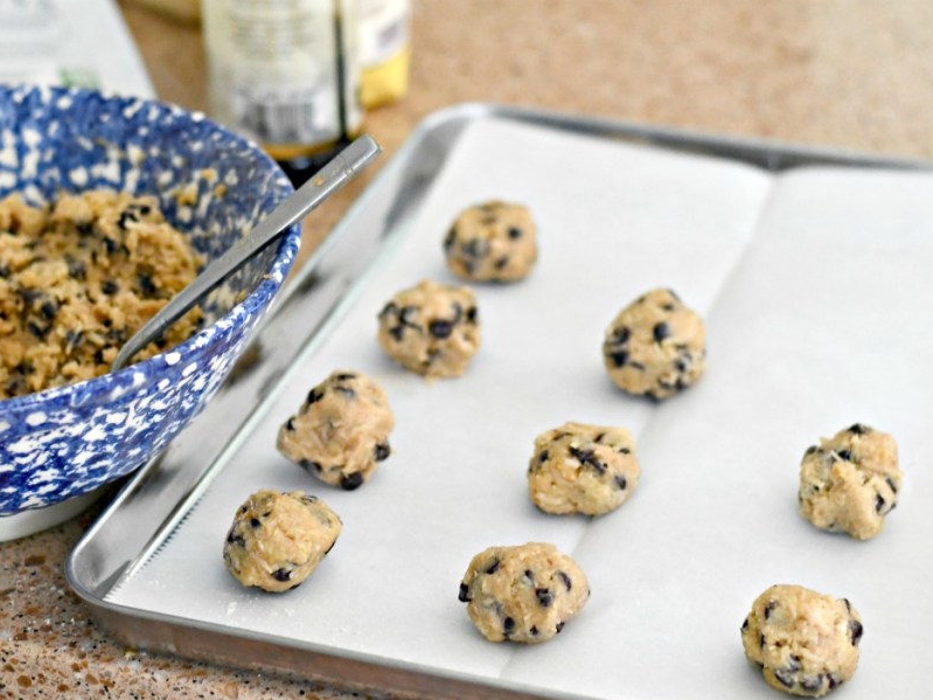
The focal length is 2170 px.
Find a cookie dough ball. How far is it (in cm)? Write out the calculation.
Location: (523, 591)
Opposite edges: (459, 596), (587, 588)
Span in the image = √((587 − 459)² + (596 − 588)²) = 128 px
Physical span ≈ 4.1 cm
Depth = focal length × physical span / span in the image = 2170 × 4.1 / 128 = 69.5 cm
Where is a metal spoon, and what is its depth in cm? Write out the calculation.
Location: (253, 241)
Opposite edges: (110, 367), (374, 140)
Span in the image = √((374 − 110)² + (367 − 140)²) = 348 px
Physical span ≈ 11.8 cm
Depth = focal length × physical span / span in the image = 2170 × 11.8 / 348 = 73.6 cm
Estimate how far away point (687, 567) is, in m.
0.73
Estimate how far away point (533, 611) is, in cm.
68.8
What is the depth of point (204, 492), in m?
0.77
